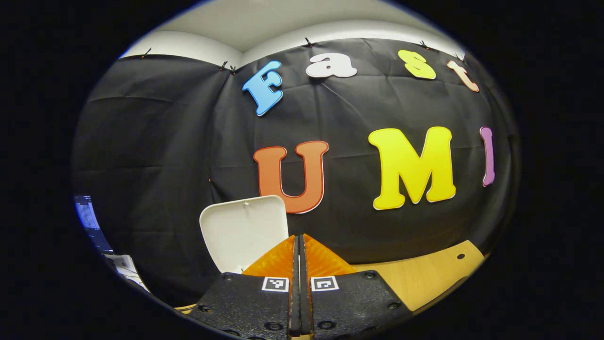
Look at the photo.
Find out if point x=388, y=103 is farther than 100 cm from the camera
no

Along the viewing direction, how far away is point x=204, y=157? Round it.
68 cm, roughly.

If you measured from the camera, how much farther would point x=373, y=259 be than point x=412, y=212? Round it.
Point x=373, y=259 is farther by 6 cm.

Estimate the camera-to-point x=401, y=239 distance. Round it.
41 cm.

